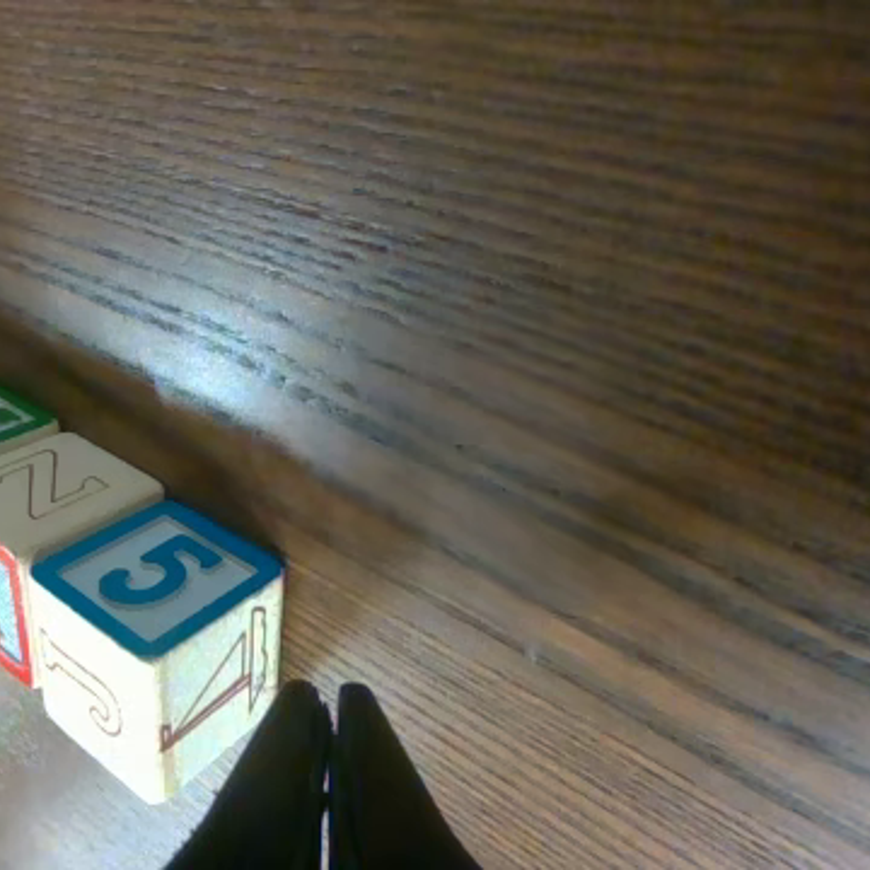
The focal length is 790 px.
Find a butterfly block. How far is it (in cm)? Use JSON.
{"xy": [153, 595], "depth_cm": 12.0}
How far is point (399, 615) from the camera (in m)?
0.12
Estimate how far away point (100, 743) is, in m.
0.13
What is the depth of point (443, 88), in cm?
8.6
